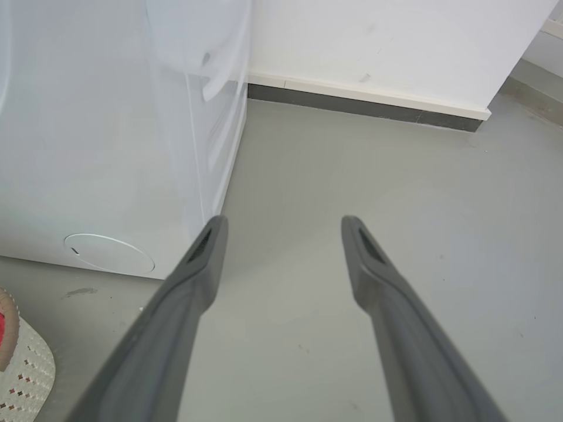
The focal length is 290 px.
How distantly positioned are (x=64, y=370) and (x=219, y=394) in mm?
205

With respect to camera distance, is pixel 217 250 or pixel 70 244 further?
pixel 70 244

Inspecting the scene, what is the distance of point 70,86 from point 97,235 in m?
0.205

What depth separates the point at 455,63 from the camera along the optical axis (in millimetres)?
726

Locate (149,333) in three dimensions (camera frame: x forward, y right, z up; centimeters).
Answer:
(6.7, -3.1, -2.9)

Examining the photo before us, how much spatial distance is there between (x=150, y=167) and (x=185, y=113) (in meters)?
0.056

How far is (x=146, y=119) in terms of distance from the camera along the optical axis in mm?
212

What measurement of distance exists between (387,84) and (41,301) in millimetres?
877

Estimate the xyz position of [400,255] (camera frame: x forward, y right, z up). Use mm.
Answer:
(557, 228, -85)

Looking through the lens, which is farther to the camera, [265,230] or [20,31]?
[265,230]

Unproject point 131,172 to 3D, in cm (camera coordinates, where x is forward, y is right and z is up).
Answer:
(25.8, -13.5, 3.4)

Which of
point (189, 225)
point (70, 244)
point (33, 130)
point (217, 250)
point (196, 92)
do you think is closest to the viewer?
point (217, 250)

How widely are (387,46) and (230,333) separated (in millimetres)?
733

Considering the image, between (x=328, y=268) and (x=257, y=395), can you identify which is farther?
(x=328, y=268)

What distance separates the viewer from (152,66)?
0.182m

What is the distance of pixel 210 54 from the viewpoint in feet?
1.026

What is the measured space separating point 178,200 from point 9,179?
16.8 cm

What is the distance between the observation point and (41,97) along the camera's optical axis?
20.1 cm

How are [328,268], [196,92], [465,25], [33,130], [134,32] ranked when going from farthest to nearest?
[465,25]
[328,268]
[196,92]
[33,130]
[134,32]

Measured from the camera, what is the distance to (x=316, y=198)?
62.7cm

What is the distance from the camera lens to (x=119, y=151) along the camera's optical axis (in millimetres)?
238

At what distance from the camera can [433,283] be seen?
52.7 cm

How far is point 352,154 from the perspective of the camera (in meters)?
0.738
